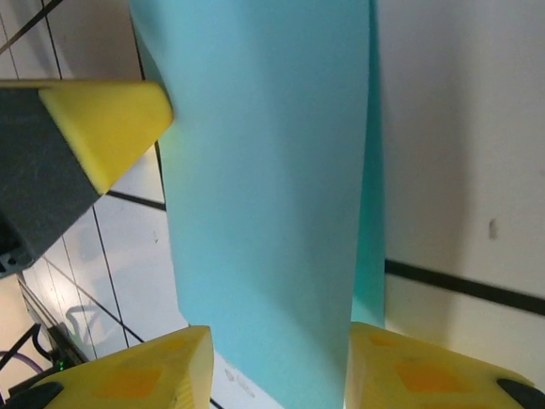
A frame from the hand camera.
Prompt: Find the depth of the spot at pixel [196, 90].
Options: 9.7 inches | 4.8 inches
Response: 4.8 inches

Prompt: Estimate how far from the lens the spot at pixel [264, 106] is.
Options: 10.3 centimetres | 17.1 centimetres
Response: 10.3 centimetres

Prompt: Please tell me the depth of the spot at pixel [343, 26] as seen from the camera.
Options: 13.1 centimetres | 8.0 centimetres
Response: 8.0 centimetres

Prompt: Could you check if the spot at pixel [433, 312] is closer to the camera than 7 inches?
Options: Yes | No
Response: Yes

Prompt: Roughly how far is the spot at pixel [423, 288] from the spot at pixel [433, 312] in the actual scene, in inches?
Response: 0.2 inches

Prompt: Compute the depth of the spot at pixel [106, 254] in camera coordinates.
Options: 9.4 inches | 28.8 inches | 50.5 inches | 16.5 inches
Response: 9.4 inches

